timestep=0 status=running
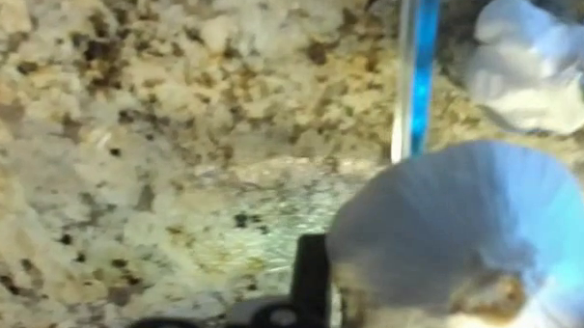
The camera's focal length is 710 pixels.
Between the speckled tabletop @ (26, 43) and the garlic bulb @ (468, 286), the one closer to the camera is the garlic bulb.
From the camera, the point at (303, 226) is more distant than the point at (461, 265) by 17.6 centimetres.
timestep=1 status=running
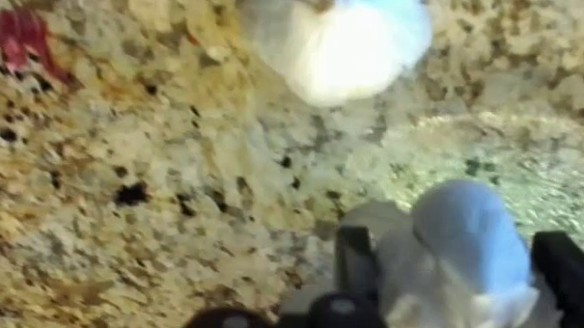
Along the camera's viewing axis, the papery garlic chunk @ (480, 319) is 13.6 centimetres out.
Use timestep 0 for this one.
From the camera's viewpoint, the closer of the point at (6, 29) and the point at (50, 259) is the point at (6, 29).
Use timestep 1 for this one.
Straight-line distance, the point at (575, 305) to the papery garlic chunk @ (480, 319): 2.1 centimetres.
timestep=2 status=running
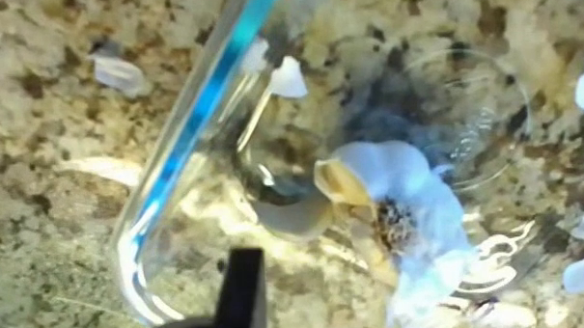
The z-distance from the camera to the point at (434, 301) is 27.5 centimetres.
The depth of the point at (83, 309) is 28.9 centimetres.
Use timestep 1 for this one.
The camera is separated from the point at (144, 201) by 32.2 centimetres.
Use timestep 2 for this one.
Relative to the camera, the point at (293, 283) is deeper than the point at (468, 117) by 3.8 centimetres.
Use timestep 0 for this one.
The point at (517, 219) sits 12.9 centimetres from the camera.
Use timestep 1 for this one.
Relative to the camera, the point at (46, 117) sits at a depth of 31.1 centimetres.
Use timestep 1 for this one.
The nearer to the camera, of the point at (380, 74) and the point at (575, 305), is the point at (575, 305).
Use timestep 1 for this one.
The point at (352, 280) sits 13.9 centimetres from the camera.
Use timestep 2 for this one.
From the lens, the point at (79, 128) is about 25.2 centimetres away.
